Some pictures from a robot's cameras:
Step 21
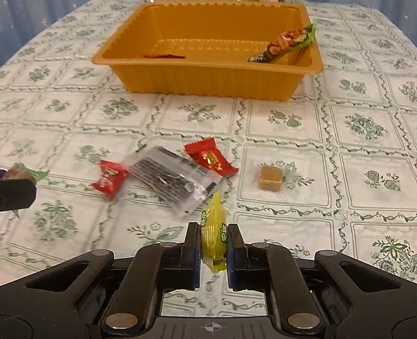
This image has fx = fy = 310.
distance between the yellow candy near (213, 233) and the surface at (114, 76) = 37.8cm
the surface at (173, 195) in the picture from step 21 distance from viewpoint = 25.6cm
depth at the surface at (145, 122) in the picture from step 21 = 35.3cm
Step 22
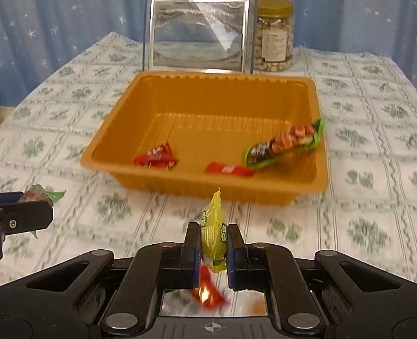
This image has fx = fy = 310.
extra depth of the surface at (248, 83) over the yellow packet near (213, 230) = 31.7cm
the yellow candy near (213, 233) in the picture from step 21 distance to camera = 12.2cm
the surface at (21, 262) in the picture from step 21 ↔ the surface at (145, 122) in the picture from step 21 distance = 20.6cm
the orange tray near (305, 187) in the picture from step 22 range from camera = 29.0cm
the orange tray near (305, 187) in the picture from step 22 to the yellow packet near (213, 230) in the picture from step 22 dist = 19.0cm
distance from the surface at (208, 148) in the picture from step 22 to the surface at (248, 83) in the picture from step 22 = 11.3cm
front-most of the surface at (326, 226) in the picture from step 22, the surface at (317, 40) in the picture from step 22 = the surface at (326, 226) in the picture from step 22
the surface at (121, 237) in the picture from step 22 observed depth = 33.5cm
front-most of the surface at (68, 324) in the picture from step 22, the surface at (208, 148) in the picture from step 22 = the surface at (68, 324) in the picture from step 22
